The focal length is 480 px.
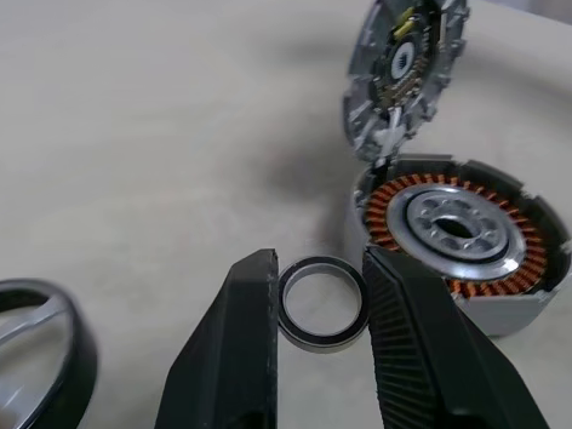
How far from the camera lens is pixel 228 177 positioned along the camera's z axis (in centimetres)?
25.3

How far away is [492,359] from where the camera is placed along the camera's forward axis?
66 millimetres

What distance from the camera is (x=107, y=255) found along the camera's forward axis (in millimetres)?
205

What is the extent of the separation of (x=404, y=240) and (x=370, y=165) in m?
0.043

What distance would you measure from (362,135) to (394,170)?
0.108 ft

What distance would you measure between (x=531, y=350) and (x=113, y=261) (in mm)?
173

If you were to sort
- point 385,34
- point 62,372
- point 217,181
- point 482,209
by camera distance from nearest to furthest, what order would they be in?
point 62,372 → point 385,34 → point 482,209 → point 217,181

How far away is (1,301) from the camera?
0.157 meters

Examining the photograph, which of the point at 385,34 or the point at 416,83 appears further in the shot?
the point at 416,83

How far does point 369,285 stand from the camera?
9.3 centimetres

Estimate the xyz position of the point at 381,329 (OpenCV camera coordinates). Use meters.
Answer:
(0.017, 0.020, 0.084)

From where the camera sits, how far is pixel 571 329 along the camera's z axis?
7.69 inches

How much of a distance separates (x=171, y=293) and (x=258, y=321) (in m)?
0.131

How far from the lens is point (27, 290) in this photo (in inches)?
6.21

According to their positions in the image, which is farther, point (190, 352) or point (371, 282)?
point (371, 282)

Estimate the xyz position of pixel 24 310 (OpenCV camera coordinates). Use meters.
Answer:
(-0.088, 0.033, 0.157)

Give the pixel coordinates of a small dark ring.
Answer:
(322, 305)

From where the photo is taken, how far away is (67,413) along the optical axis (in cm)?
13.7
